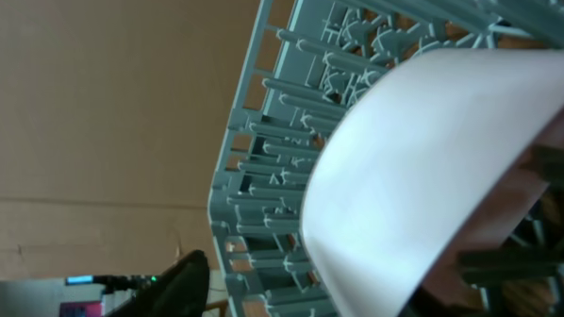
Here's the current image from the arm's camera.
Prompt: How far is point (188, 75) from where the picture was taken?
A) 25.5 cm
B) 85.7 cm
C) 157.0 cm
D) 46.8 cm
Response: D

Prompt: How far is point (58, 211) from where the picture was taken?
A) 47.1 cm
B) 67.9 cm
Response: A

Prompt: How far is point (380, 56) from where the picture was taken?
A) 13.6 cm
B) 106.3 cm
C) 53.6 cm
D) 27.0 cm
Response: D

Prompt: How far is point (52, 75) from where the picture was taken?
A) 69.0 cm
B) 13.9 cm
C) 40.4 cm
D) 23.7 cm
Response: C

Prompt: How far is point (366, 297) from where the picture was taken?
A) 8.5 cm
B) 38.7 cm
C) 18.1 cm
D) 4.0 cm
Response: A

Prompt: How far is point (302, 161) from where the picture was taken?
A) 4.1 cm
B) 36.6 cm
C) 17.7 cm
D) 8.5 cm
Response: B

